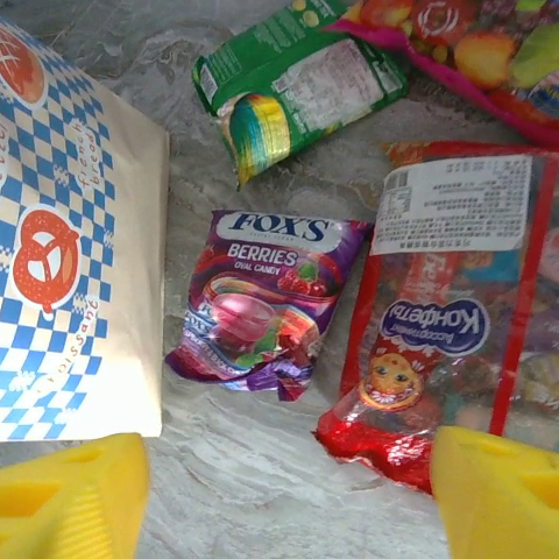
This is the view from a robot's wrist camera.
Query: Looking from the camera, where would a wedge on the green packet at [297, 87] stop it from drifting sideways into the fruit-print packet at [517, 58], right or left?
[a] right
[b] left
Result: a
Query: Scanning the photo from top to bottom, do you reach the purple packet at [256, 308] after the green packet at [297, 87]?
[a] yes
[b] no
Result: a
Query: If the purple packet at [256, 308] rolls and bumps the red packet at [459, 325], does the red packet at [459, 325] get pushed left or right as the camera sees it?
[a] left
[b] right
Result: b
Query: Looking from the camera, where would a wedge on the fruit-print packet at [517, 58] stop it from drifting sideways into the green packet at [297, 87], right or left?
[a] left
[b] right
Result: a
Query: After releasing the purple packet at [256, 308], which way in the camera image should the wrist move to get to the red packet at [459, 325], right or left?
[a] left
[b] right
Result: b
